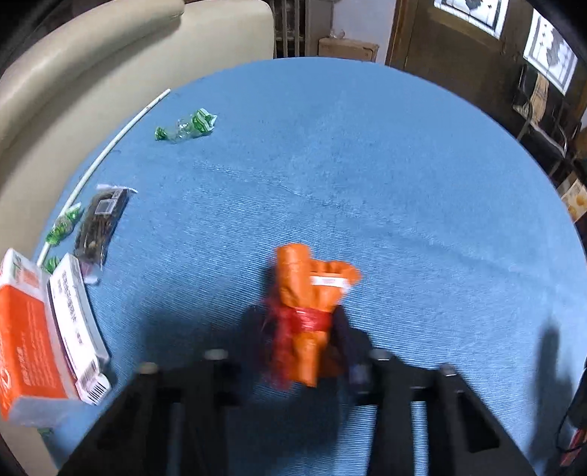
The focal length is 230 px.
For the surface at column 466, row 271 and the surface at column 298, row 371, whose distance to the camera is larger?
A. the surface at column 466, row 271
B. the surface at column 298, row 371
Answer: A.
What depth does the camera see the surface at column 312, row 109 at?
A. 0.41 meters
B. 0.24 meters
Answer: B.
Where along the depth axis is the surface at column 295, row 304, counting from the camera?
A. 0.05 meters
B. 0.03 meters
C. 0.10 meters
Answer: C.
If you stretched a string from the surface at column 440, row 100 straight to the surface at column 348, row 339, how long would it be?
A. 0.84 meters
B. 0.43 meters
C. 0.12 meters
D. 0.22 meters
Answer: B.
